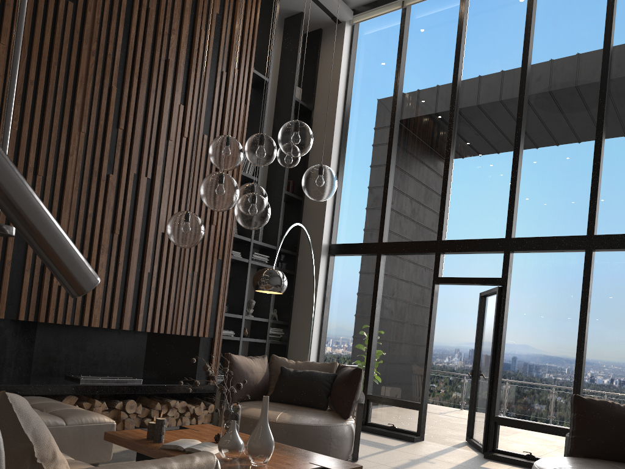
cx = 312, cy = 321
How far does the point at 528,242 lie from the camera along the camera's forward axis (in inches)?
237

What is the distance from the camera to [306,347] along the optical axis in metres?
7.62

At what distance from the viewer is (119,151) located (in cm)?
534

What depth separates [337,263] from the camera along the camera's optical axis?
25.4 feet

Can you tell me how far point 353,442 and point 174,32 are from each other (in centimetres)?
472

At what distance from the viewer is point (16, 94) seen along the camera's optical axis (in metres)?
4.55

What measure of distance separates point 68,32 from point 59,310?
8.31 ft

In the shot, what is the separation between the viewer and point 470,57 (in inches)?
267

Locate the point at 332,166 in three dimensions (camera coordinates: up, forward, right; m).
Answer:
(2.23, 7.69, 0.29)

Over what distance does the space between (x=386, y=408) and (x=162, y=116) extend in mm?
4407

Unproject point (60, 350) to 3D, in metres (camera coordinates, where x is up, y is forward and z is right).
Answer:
(-0.29, 5.46, -2.57)

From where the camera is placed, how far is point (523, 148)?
20.6ft

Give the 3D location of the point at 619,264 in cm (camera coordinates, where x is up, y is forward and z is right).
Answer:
(60, 555, 319)

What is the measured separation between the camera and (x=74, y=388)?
4951 millimetres

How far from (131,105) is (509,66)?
444 centimetres

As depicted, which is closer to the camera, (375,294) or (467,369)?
(375,294)

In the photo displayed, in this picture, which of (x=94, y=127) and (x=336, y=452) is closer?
(x=336, y=452)

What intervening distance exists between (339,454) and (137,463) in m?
3.22

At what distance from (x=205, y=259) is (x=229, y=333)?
1088 mm

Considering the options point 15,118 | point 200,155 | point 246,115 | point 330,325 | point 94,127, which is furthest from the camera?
point 330,325

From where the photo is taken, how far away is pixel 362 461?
5.09 meters

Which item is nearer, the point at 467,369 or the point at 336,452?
the point at 336,452

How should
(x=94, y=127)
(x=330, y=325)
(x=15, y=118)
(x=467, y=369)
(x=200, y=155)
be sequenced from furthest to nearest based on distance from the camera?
(x=467, y=369)
(x=330, y=325)
(x=200, y=155)
(x=94, y=127)
(x=15, y=118)
